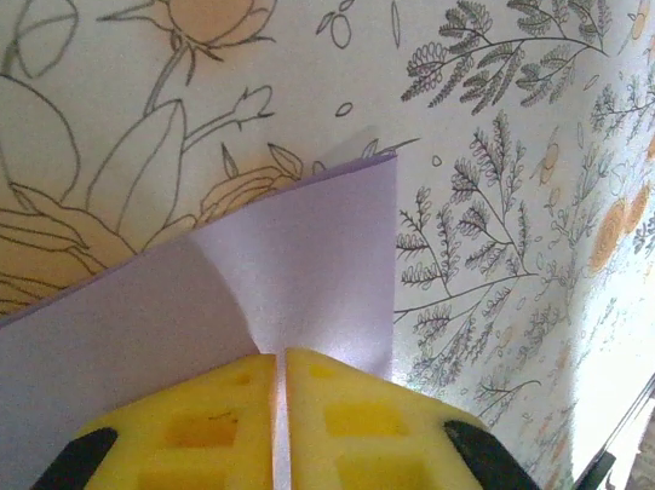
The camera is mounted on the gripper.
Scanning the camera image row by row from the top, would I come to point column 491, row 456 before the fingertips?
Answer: no
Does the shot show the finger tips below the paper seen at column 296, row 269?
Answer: yes
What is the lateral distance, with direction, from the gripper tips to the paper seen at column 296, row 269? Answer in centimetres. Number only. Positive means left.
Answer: -0.3
